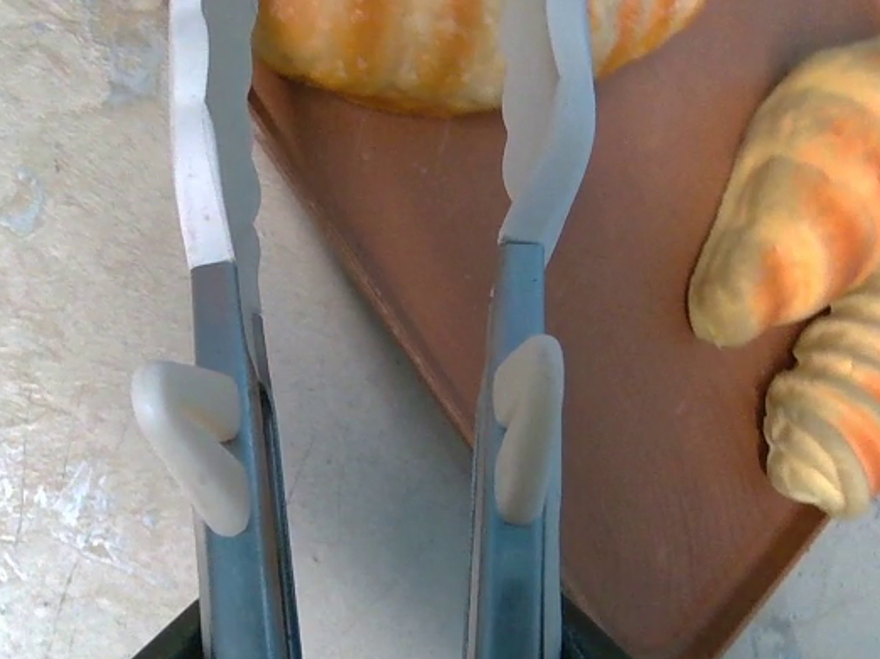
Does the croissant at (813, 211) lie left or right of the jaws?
Hmm, right.
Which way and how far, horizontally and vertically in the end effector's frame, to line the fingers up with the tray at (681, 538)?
The sideways and vertical offset from the gripper's axis to the tray at (681, 538) is 11.6 cm right and 8.9 cm down.
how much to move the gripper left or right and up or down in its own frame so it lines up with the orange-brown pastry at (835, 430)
The gripper should go 16.3 cm right and 4.4 cm down.
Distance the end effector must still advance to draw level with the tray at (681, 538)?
12.9 cm in the pointing direction.
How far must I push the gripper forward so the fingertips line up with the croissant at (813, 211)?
15.2 cm or so.
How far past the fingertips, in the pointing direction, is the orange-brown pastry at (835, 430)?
Approximately 13.4 cm.
